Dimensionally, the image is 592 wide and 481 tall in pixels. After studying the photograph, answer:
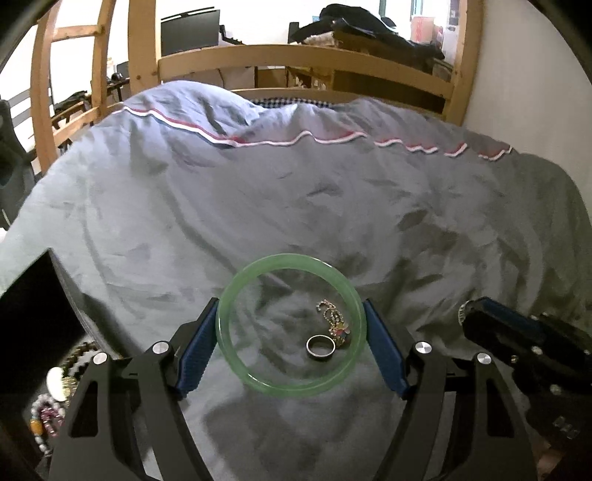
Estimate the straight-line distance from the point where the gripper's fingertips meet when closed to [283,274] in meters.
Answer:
0.047

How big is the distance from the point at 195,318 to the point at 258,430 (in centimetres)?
9.0

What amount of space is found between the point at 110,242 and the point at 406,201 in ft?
0.977

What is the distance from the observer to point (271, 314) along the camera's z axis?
0.520 ft

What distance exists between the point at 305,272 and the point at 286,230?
0.044 metres

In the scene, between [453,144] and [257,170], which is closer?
[257,170]

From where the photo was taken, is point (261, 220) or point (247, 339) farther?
point (261, 220)

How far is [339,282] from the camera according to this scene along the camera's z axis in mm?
114

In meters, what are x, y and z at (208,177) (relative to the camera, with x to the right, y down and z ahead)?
(-0.100, -0.081, 0.246)

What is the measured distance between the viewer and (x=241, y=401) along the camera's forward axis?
0.118 m

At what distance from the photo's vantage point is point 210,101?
320 mm

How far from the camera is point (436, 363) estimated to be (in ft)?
0.201

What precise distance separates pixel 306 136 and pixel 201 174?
0.540 ft

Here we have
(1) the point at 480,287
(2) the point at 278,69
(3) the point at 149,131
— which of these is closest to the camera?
(1) the point at 480,287

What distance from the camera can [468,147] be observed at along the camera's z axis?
344 millimetres

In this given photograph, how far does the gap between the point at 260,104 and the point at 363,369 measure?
25.28 inches

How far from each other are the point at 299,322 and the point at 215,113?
34.8 centimetres

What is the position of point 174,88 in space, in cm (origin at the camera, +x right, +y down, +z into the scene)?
(-22.4, -29.5, 30.5)

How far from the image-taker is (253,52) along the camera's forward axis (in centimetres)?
44.5

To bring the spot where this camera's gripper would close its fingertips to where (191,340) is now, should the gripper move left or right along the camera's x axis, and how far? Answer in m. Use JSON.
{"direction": "left", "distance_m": 0.040}

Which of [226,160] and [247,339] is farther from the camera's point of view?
[226,160]

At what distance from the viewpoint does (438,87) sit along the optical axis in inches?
21.77

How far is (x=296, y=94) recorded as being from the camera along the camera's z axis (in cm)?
55.4

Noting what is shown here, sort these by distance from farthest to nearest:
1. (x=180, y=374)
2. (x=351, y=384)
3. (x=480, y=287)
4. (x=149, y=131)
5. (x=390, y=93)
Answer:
(x=390, y=93), (x=149, y=131), (x=480, y=287), (x=351, y=384), (x=180, y=374)

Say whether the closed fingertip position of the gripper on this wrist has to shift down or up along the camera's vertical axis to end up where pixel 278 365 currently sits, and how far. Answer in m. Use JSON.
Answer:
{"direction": "down", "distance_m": 0.044}

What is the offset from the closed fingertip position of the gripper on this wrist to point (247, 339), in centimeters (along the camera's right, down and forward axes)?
(-3.2, 2.9, 1.6)

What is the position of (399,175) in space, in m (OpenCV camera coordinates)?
(0.133, -0.091, 0.260)
